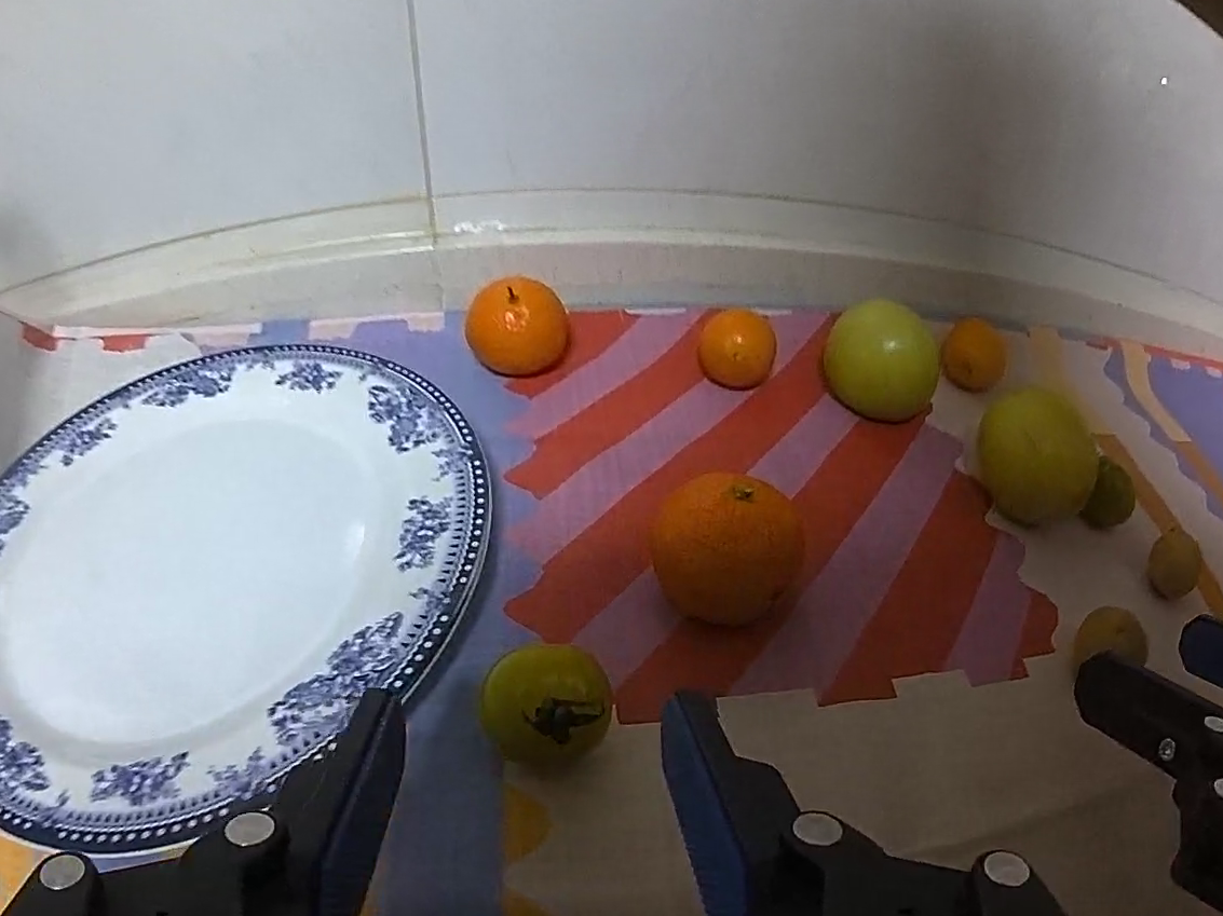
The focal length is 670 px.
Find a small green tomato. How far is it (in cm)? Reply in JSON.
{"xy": [545, 703], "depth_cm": 13.8}
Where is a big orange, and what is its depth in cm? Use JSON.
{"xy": [726, 546], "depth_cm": 16.1}
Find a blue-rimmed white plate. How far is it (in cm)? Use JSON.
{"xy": [431, 406], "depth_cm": 23.3}
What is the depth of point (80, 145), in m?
0.22
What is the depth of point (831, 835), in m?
0.07
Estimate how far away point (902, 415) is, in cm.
23.3
